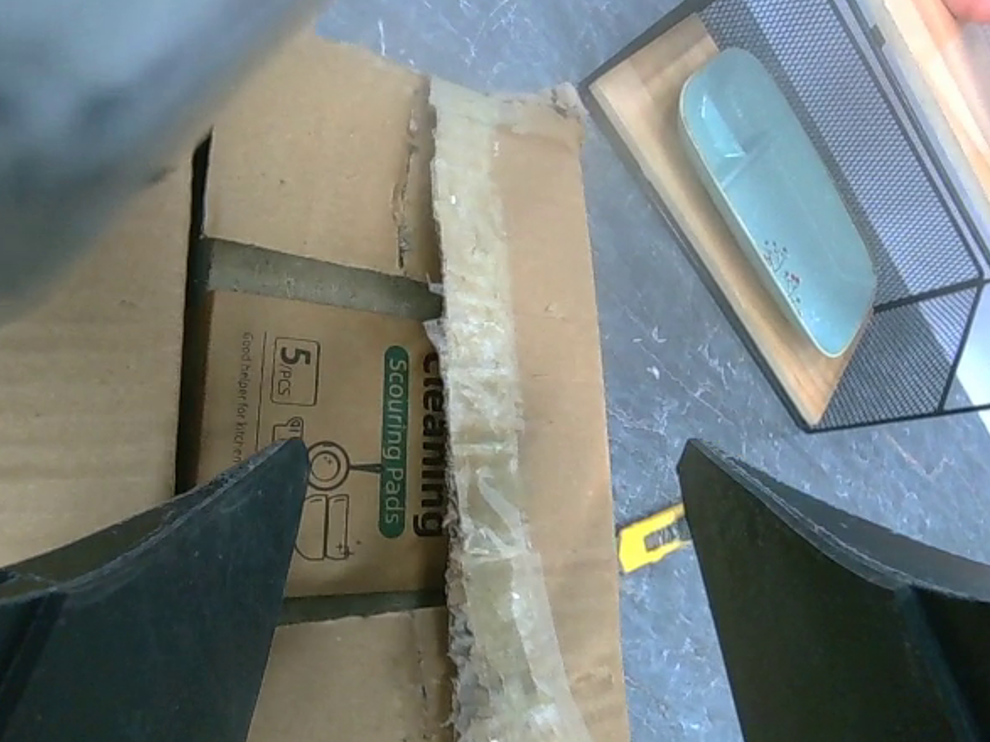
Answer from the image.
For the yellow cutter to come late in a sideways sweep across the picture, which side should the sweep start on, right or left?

left

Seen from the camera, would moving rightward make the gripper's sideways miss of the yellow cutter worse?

no

